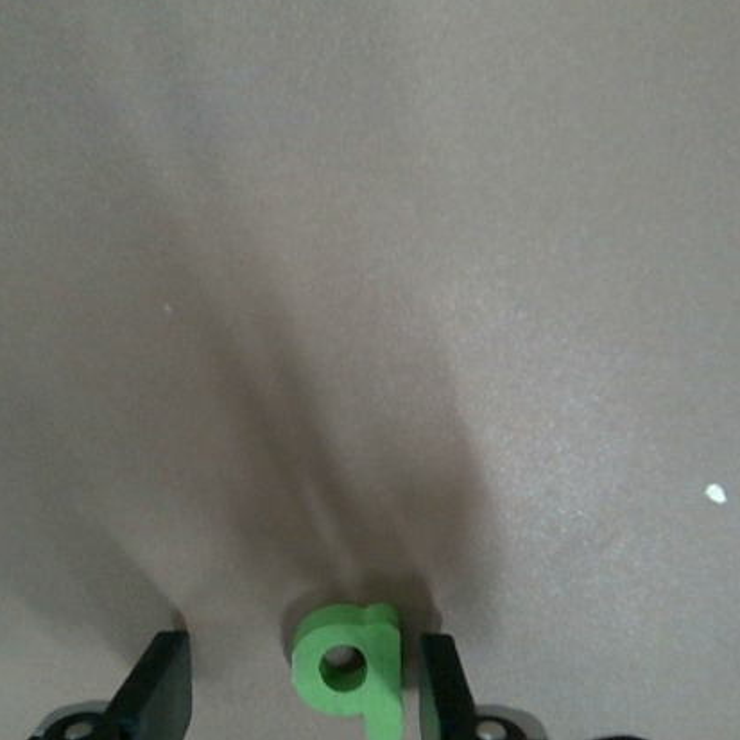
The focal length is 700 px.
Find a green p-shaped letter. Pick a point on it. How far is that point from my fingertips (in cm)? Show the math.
Where the fingertips would meet: pixel (302, 694), depth ≈ 16.4 cm
Green p-shaped letter: pixel (346, 647), depth ≈ 15.3 cm
Forward = object depth − fingertip depth = 15.3 − 16.4 = -1.1 cm
Right of the fingertips ≈ 1.0 cm
Down from the fingertips ≈ -1.5 cm
Total distance = √(forward² + right² + down²) = √((-1.1)² + 1.0² + (-1.5)²) = 2.1 cm
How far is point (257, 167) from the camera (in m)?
0.13
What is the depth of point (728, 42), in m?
0.12
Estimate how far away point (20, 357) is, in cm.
13.6
